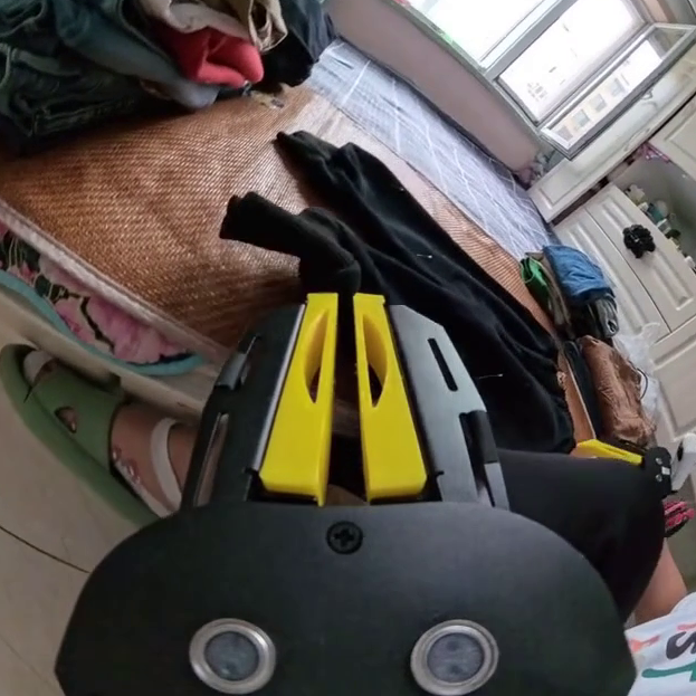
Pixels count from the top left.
As the crow flies, the surface at x=407, y=125 to the surface at x=143, y=123 is 125.7 centimeters.
From the viewpoint of this photo, the surface at x=143, y=123 is 27.3 centimeters away.
The distance from the camera to the surface at x=544, y=161 is 228.6 centimeters.
The estimated distance from the surface at x=598, y=193 to the surface at x=544, y=161 is 81.6 centimeters.
The estimated depth of the surface at x=181, y=124 from the camera is 31.3 centimeters.
Of the surface at x=324, y=164 and the surface at x=552, y=282, the shallower in depth is the surface at x=324, y=164.
The depth of the surface at x=598, y=193 is 174.2 centimeters.
The image puts the surface at x=407, y=125 at a depth of 116.1 centimeters.
